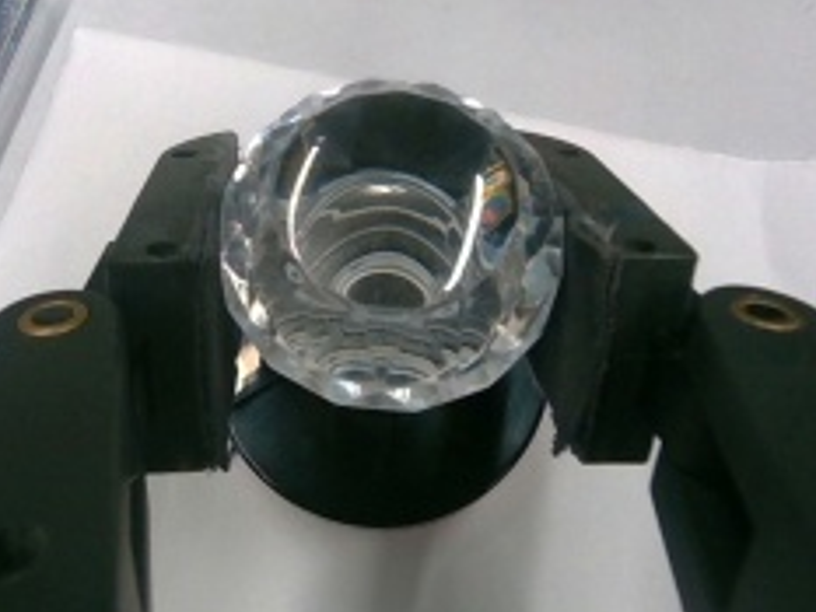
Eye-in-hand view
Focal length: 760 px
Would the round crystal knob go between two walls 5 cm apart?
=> yes
